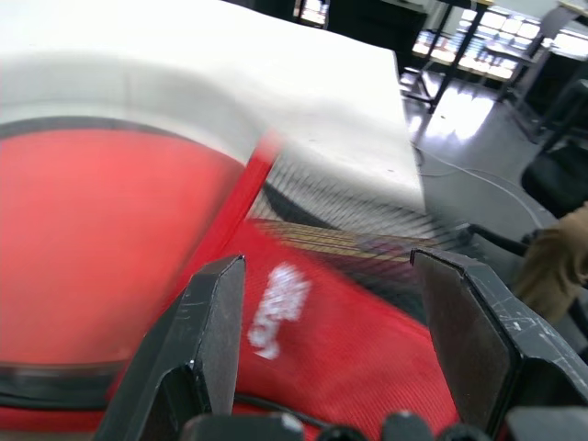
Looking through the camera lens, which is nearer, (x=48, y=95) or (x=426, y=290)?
(x=426, y=290)

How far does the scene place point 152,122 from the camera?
0.255 m

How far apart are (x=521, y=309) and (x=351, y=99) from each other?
338 mm

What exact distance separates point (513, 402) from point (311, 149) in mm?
241

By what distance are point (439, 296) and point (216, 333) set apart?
5.5 cm

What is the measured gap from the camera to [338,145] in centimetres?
30.0

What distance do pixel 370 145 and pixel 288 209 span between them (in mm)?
131

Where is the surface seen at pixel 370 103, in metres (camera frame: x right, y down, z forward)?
(0.081, -0.125, 0.377)

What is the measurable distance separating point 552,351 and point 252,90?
1.054ft

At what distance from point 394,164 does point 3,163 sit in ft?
0.862

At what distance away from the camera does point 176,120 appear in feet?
0.869

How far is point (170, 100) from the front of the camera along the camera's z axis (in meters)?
0.282

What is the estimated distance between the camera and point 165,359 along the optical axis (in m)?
0.061

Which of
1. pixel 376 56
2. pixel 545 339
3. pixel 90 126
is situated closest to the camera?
pixel 545 339

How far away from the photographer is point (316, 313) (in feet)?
0.487

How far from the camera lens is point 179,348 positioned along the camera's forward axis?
2.47 inches

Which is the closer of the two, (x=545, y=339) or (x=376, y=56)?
(x=545, y=339)

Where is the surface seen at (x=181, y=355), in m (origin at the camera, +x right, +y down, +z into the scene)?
(-0.019, 0.023, 0.061)

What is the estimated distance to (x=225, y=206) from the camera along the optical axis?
0.614 feet

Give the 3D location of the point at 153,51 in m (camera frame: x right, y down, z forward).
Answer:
(-0.133, -0.163, 0.341)

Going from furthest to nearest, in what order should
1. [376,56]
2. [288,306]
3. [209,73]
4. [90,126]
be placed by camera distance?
[376,56], [209,73], [90,126], [288,306]

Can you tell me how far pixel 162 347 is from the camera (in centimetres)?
6.3

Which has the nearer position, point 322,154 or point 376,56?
point 322,154
